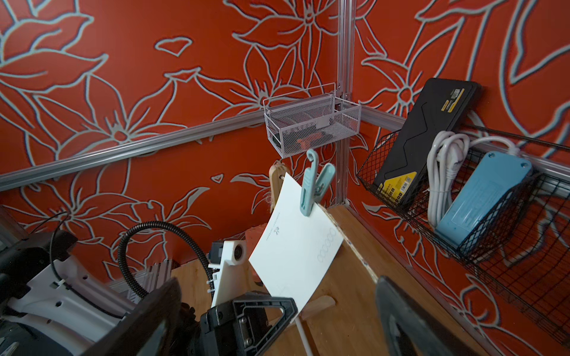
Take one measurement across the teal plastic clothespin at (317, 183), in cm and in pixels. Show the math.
Actual size ≈ 2.5 cm
Edge pixels: (303, 181), (329, 185)
Apparent size = √((329 − 303)² + (185 − 181)²) = 26 px
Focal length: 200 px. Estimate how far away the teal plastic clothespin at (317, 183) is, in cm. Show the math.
Depth = focal length × actual size ÷ apparent size = 200 × 2.5 ÷ 26 = 19.2 cm
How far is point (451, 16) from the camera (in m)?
0.361
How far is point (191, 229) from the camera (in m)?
0.733
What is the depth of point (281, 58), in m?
0.587
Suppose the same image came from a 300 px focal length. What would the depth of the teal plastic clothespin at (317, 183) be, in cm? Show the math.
Depth = focal length × actual size ÷ apparent size = 300 × 2.5 ÷ 26 = 28.8 cm
